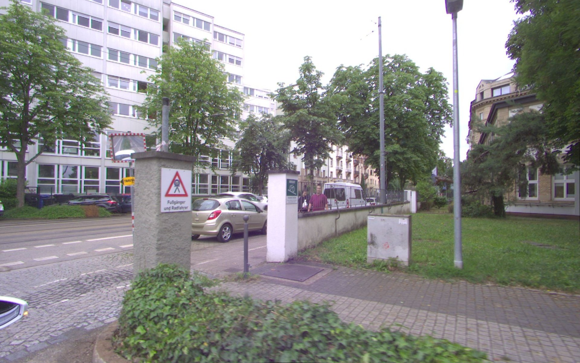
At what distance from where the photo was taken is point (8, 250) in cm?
805

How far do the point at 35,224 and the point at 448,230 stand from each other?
18.4 metres

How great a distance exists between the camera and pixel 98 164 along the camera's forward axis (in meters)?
31.1

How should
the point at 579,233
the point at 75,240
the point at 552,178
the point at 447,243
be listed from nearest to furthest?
the point at 447,243
the point at 75,240
the point at 579,233
the point at 552,178

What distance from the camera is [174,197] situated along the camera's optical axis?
374 cm

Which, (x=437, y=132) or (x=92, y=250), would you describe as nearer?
(x=92, y=250)

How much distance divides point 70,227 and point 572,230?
20.4 metres

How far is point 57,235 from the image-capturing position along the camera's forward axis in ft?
35.3

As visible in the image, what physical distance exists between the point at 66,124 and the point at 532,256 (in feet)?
76.3

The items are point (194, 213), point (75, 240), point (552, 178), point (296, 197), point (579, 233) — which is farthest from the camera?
point (552, 178)

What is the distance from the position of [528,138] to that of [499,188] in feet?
8.23

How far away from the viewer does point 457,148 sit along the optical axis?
5.22 metres

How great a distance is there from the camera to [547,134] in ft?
44.8

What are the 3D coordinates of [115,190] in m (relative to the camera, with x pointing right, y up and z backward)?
(-18.81, -0.34, -31.97)

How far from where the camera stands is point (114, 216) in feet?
67.5

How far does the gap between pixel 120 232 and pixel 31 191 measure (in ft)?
54.3

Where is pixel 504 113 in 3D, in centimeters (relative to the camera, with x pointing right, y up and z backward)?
(1530, 506, -2119)

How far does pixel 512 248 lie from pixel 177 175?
7.51 meters

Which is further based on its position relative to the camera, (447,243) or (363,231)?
(363,231)

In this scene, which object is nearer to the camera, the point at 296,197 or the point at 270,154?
the point at 296,197

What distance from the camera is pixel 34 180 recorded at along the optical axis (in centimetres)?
2707

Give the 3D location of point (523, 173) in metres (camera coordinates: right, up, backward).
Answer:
(11.57, 0.65, -14.76)

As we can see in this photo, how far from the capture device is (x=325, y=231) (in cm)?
811
